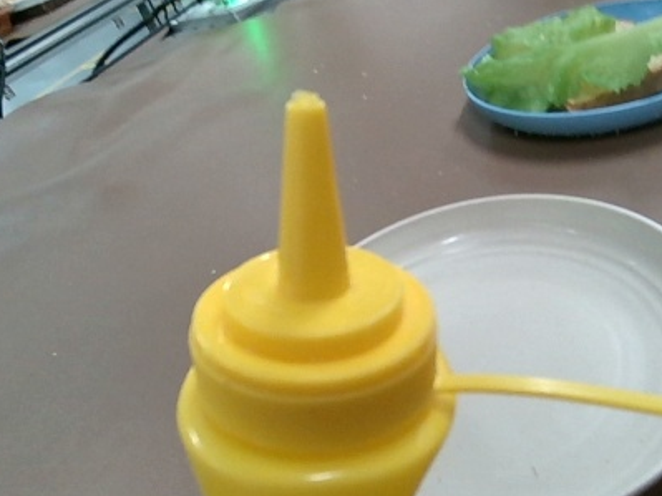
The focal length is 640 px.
From the viewpoint of this photo, the spot at pixel (x=513, y=350) is 278 mm away.
The straight-line distance between the spot at pixel (x=176, y=58) and the spot at pixel (x=402, y=47) is 407 mm.
The range from the camera to the spot at pixel (x=624, y=9) is 512 mm.
Relative to the camera, the spot at pixel (x=402, y=47) sits at a depth of 676 mm.
